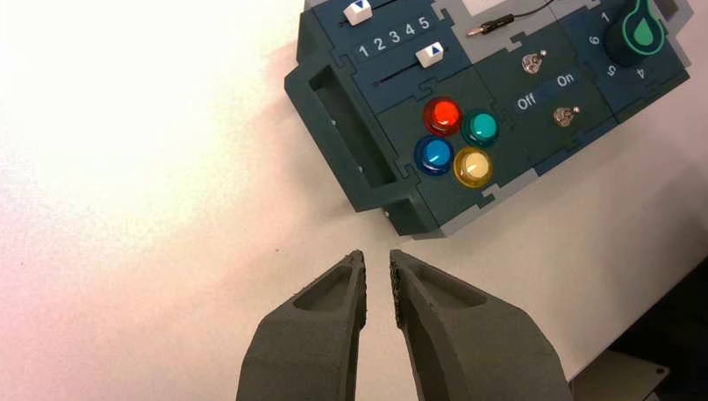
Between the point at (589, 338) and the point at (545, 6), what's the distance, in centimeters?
33.8 cm
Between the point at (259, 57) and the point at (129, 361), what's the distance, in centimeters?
30.2 cm
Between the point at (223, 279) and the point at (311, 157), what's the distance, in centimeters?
14.0 cm
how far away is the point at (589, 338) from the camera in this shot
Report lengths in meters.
0.404 m
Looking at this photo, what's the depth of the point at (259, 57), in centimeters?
37.6 cm
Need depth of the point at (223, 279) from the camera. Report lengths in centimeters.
34.4 cm
